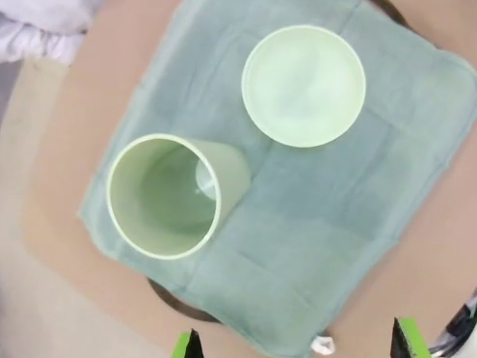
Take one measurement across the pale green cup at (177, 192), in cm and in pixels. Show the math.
Actual size ~ 8.6 cm
Endpoints: (121, 150), (220, 225)
Size in the image = sqrt((220 - 121)**2 + (225 - 150)**2) = 124 px
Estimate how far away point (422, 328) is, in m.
0.405
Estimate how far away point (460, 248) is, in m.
0.375
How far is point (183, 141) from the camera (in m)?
0.222
